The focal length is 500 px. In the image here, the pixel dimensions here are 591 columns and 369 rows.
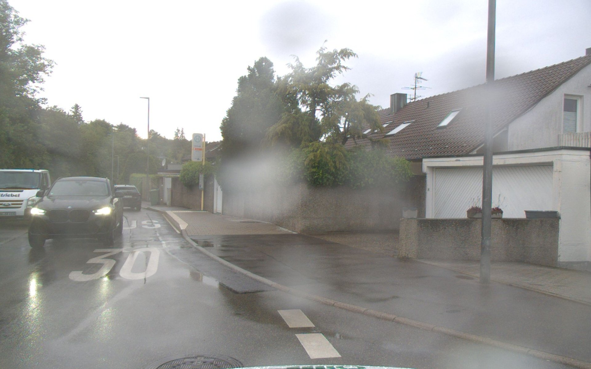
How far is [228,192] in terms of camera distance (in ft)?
69.9

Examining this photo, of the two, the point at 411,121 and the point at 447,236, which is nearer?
the point at 447,236

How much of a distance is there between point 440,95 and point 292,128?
15223mm

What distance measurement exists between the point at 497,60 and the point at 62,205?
32.2ft

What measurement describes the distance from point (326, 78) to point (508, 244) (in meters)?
7.75

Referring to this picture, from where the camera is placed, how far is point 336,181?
15366mm

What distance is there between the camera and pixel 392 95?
31.5 m

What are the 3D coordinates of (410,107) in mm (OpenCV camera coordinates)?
(6701, -4331, 30297)

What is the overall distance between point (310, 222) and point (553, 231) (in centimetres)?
671

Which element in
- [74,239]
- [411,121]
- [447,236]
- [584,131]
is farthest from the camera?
[411,121]

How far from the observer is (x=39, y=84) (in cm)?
3182

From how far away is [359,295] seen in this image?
604 inches

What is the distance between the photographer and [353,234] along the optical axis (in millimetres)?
14819

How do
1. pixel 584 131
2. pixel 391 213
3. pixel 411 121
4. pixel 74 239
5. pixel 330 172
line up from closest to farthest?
pixel 74 239 → pixel 330 172 → pixel 391 213 → pixel 584 131 → pixel 411 121

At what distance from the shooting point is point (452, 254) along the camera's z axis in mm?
10754

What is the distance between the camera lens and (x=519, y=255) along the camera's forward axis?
1115cm

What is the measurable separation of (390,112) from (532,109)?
572 inches

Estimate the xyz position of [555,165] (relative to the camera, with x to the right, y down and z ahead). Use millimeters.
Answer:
(6069, -353, 11837)

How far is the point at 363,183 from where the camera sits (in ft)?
50.5

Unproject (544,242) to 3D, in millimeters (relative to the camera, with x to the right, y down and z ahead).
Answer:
(5589, 1324, 11348)

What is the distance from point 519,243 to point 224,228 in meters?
8.44

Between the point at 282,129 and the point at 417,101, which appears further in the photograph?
the point at 417,101

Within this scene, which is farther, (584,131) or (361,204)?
(584,131)
